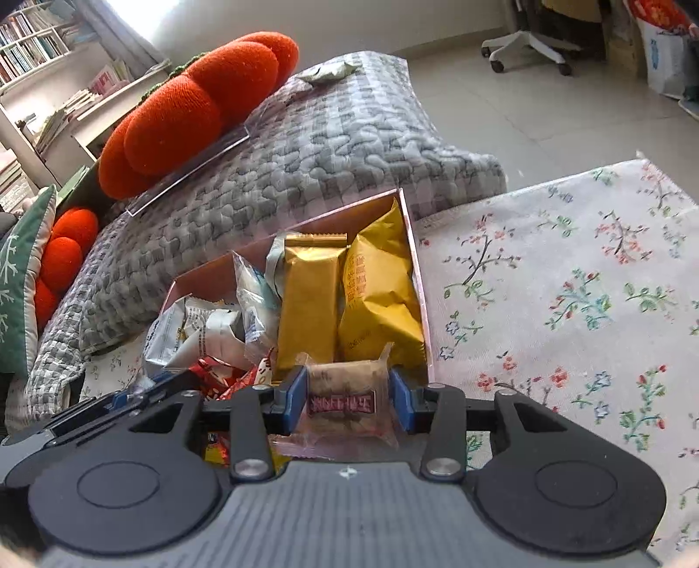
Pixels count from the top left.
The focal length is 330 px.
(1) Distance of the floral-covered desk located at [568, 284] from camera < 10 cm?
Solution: No.
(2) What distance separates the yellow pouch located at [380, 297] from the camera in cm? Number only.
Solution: 17.4
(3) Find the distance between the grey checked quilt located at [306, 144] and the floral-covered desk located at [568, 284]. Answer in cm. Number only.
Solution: 26.0
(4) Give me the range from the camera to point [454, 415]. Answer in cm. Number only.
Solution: 7.8
